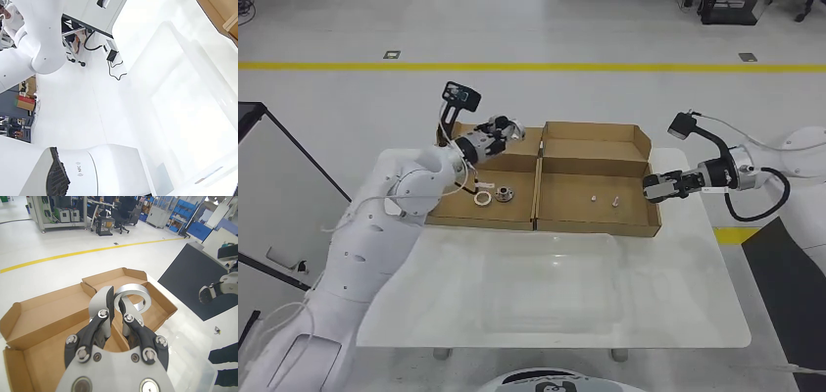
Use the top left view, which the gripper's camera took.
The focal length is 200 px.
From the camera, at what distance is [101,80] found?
2500 millimetres

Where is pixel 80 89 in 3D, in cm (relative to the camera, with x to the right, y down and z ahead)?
(-52.6, -9.4, 301.1)

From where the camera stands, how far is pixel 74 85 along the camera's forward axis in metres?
3.234

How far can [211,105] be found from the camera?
1.266 feet

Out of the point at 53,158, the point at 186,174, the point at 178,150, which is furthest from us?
the point at 178,150

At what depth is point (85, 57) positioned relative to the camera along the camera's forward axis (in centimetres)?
308.3

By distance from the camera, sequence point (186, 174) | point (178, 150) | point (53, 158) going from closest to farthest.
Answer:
1. point (53, 158)
2. point (186, 174)
3. point (178, 150)

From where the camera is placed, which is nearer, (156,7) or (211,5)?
(211,5)

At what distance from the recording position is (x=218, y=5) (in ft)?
1.396

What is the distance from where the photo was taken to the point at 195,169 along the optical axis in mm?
380

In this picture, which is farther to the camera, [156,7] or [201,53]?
[156,7]

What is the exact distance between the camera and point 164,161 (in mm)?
441

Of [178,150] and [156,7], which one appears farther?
[156,7]

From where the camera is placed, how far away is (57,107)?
12.168ft

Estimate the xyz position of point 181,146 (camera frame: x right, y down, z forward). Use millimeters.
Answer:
(131, 107, 428)

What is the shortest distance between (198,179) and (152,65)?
0.277 metres

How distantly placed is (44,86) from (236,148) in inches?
184.21

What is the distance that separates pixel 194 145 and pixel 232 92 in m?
0.133

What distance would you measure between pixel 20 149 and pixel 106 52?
85.35 inches

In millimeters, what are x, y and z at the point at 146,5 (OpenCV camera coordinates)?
(81, -276, 665)

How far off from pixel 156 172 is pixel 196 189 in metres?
0.093

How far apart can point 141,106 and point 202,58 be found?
18.4cm

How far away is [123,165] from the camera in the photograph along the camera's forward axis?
51.8 centimetres
